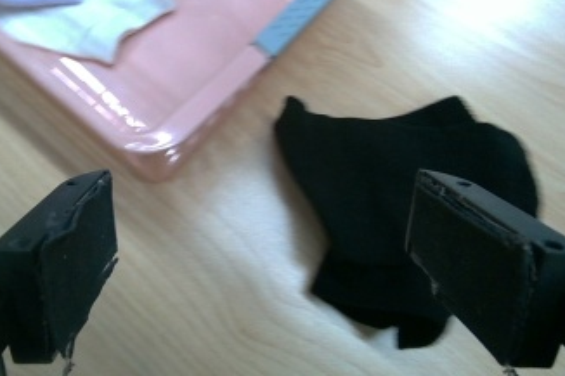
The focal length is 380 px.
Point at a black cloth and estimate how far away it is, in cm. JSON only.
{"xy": [354, 158], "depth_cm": 21.0}
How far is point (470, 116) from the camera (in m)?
0.224
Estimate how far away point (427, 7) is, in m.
0.266
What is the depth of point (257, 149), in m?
0.225
